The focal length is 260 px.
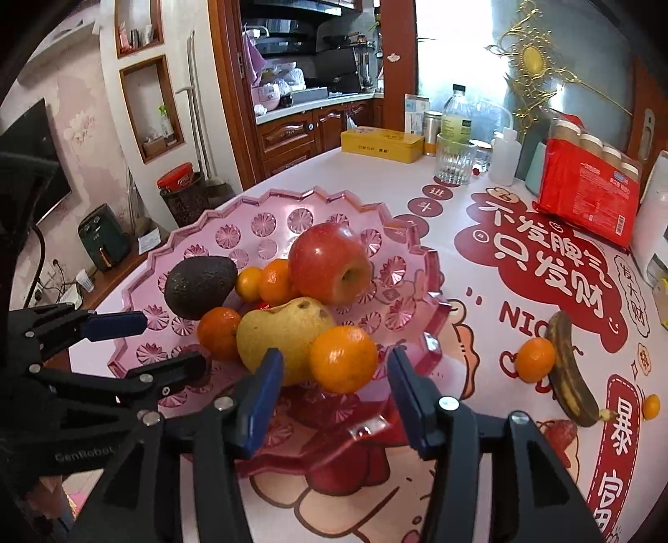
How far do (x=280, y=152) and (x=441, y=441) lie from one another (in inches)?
59.78

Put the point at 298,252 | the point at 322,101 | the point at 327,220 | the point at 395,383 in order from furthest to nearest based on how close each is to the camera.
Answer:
the point at 322,101 > the point at 327,220 > the point at 298,252 > the point at 395,383

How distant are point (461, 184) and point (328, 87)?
1.742 metres

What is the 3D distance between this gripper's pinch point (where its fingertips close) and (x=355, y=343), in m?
0.014

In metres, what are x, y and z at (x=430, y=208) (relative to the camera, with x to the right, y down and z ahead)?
(0.147, -0.123, 0.364)

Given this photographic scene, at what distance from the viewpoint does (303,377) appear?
0.161 meters

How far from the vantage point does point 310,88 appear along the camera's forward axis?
129.6 cm

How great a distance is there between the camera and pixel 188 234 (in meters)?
0.246

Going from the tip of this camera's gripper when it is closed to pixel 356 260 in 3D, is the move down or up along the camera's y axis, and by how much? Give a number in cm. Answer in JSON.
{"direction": "up", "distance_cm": 5.8}

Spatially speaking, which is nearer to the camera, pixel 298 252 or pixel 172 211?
pixel 298 252

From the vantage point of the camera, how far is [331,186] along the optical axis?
0.424m

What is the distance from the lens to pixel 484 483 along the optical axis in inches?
4.85

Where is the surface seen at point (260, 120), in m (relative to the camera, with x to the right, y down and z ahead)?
(-0.377, -0.843, 1.043)

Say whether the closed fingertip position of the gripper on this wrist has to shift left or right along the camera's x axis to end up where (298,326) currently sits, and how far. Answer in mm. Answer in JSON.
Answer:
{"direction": "left", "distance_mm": 24}

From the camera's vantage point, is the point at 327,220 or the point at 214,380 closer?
the point at 214,380

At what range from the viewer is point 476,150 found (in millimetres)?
376

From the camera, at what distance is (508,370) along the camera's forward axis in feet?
0.603

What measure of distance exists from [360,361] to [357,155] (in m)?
0.540

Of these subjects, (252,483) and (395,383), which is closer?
(395,383)

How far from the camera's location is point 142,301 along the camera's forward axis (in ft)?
0.624

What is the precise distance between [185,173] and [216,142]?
0.251 metres

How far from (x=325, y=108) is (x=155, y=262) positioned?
165.0cm

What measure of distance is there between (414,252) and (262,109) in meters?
1.273

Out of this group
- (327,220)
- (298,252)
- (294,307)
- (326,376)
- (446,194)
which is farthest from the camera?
(446,194)

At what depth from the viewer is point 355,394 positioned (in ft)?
0.476

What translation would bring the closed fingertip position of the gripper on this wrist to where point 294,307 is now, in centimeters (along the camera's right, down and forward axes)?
(-2.7, -2.4, 3.6)

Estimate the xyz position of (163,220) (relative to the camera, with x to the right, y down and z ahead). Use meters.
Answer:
(-1.018, -0.397, 1.226)
